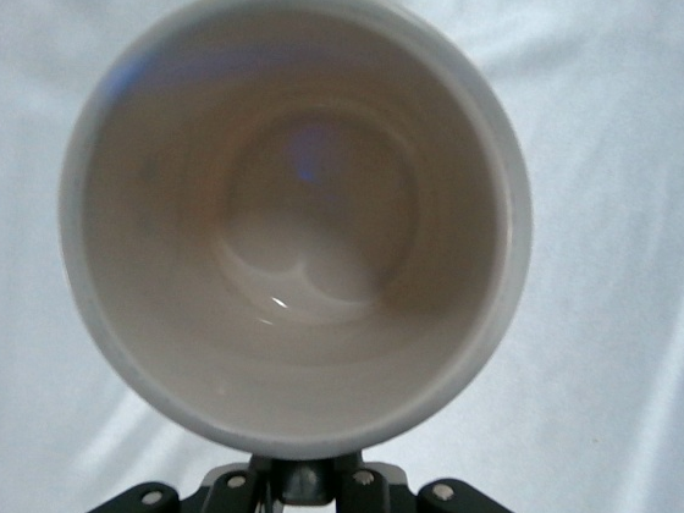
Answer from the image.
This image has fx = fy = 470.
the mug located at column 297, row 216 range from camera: 17.4 centimetres
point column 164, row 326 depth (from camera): 11.8 centimetres
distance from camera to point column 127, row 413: 29.3 centimetres
